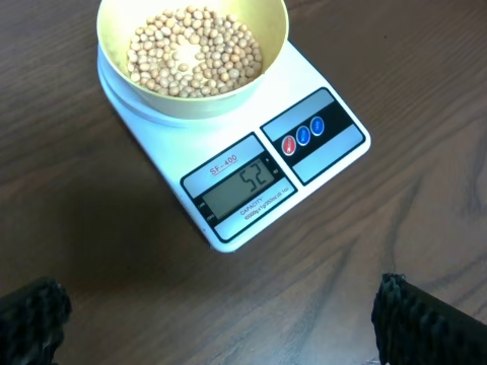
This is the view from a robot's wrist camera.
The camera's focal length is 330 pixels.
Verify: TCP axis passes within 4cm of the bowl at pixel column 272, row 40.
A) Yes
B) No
B
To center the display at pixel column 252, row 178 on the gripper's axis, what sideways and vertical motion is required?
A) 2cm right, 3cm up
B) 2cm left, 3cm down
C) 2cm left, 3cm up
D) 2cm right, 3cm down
D
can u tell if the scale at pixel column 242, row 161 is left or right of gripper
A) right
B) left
A
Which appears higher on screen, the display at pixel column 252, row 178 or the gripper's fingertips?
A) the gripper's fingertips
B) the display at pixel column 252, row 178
B
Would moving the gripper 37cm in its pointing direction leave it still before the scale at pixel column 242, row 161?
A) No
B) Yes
A
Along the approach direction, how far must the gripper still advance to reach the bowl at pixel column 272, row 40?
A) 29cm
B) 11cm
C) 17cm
C
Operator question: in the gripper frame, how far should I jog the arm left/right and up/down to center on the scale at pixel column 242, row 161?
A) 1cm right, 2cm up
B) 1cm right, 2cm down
B
